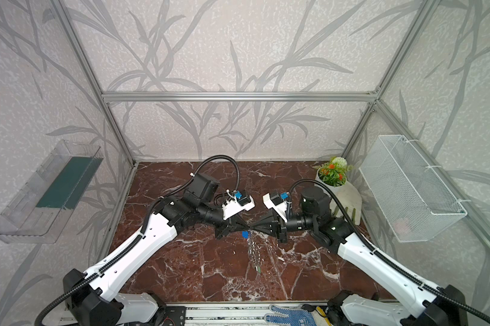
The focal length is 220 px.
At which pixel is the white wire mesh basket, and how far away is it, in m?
(417, 202), 0.646 m
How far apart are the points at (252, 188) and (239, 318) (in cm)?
57.2
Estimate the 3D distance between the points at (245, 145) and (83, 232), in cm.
84.8
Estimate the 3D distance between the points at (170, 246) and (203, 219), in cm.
41.8
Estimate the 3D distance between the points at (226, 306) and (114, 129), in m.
0.928
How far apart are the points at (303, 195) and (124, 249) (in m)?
0.441
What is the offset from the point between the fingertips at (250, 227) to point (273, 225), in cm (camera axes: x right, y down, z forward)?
6.1, -1.3, -3.9
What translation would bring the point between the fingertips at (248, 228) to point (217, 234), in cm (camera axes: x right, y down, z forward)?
-9.1, 0.5, -5.7
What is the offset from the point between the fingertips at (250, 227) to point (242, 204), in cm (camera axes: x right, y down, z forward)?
-3.0, -7.8, -8.1
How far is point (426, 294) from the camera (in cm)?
41.5
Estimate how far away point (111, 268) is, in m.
0.416
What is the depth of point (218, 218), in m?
0.598
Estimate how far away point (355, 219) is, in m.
0.991
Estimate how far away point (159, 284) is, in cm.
83.0
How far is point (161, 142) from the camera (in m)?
1.195
